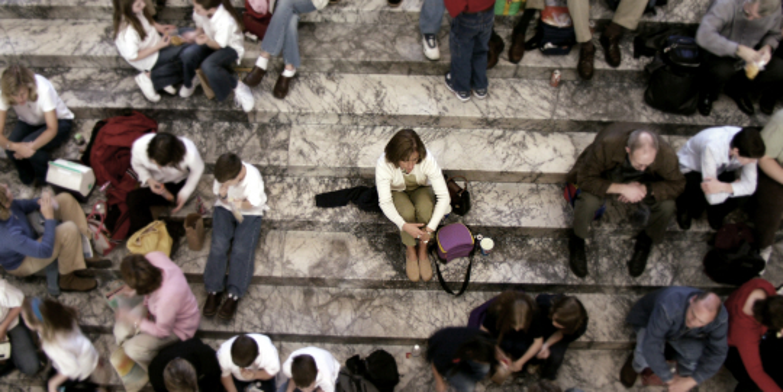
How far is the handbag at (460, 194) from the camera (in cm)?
423.8
